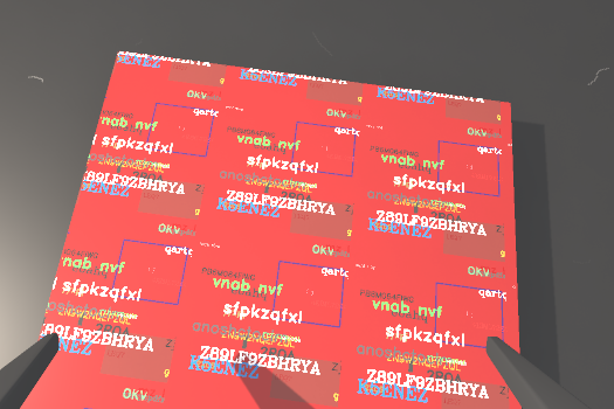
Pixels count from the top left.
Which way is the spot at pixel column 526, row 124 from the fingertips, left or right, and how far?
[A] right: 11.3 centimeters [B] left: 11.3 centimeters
A
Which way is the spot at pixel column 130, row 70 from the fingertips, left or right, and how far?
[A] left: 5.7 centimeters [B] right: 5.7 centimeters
A
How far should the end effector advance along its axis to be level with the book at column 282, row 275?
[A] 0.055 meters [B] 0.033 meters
A
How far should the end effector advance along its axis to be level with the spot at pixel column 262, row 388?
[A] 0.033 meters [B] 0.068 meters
A
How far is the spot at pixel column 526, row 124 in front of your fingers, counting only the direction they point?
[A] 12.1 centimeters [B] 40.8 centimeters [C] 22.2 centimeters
A
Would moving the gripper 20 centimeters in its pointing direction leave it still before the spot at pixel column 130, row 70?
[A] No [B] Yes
A
